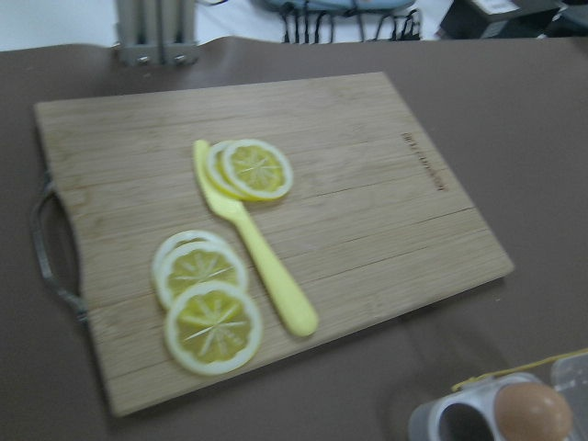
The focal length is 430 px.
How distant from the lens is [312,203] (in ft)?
1.15

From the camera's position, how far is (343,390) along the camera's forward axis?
29.6 cm

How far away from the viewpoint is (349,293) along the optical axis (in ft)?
1.04

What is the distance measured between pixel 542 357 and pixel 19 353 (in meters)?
0.38

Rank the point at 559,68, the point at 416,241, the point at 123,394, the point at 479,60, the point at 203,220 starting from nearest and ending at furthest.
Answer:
1. the point at 123,394
2. the point at 203,220
3. the point at 416,241
4. the point at 479,60
5. the point at 559,68

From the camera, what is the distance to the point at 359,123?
0.41 metres

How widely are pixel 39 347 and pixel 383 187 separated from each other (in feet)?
0.93

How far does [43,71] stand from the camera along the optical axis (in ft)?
1.19

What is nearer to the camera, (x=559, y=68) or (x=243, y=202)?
(x=243, y=202)

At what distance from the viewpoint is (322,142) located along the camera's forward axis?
1.265ft

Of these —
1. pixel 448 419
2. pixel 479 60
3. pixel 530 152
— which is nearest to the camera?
pixel 448 419

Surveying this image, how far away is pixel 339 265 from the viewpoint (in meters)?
0.33

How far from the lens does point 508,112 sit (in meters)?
0.51

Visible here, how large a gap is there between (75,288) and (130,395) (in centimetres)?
8.2

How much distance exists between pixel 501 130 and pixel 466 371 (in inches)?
11.40

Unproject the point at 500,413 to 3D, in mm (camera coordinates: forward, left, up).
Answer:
(278, -134, -124)

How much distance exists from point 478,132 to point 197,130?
1.013 feet

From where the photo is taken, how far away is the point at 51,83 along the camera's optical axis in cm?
35.9

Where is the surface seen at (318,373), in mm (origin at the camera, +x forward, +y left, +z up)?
(297, -17, -105)

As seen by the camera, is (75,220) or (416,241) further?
(416,241)

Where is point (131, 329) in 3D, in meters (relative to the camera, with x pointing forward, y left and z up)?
(0.267, 0.102, -0.067)

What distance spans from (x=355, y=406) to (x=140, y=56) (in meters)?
0.34

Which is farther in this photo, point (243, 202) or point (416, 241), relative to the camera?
point (416, 241)
